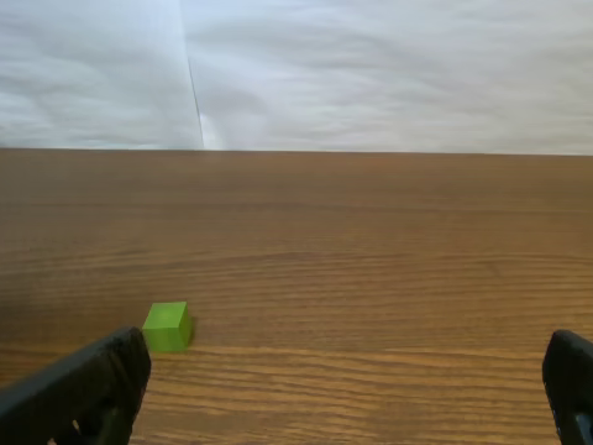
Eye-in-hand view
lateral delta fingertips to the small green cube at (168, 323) Left 0.141m.
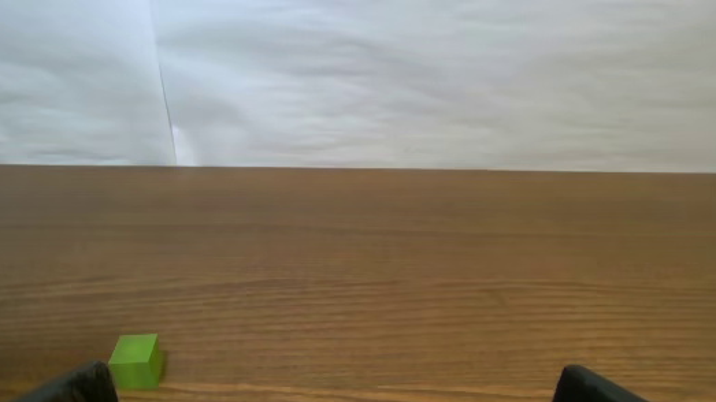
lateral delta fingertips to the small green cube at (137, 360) Left 0.140m.
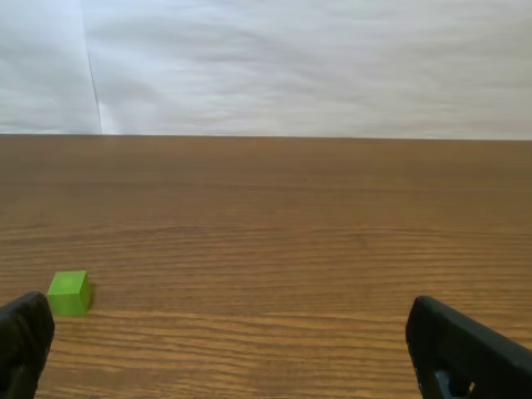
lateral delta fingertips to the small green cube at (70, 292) Left 0.139m.
